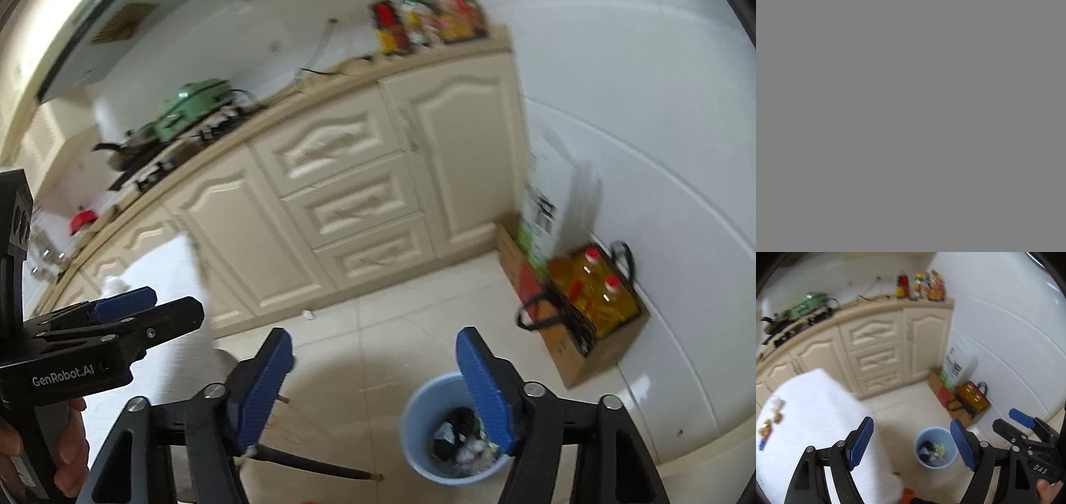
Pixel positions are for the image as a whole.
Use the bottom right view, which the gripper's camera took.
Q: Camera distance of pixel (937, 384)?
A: 102 centimeters.
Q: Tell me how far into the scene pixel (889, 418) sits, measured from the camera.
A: 95 centimeters.
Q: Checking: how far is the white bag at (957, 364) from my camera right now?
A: 78 centimeters.
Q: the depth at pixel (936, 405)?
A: 105 centimeters.
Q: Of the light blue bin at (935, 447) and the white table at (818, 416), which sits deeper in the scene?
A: The light blue bin.
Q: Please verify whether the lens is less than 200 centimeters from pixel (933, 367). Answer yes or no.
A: Yes.
